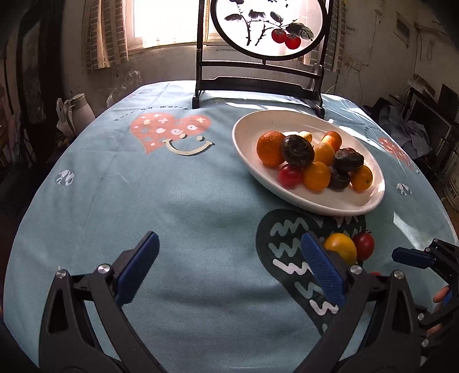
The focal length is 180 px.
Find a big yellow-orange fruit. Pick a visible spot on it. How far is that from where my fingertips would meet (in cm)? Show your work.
Where the fingertips would meet: pixel (229, 228), depth: about 13.1 cm
Big yellow-orange fruit: pixel (270, 141), depth: about 21.0 cm
Ahead = object depth - fingertip depth = 21.0 - 13.1 = 7.9 cm
Right of the fingertips: about 5.0 cm
Down from the fingertips: about -8.4 cm
Total distance = sqrt(ahead^2 + right^2 + down^2) = sqrt(7.9^2 + 5.0^2 + (-8.4)^2) = 12.6 cm
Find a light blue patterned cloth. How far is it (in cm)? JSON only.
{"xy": [228, 297], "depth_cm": 12.5}
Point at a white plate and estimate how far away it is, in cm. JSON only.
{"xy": [348, 202], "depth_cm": 19.6}
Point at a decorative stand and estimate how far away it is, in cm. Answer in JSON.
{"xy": [278, 46], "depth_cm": 34.3}
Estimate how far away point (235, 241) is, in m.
0.166
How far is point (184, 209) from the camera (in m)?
0.183
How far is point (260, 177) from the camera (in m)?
0.181
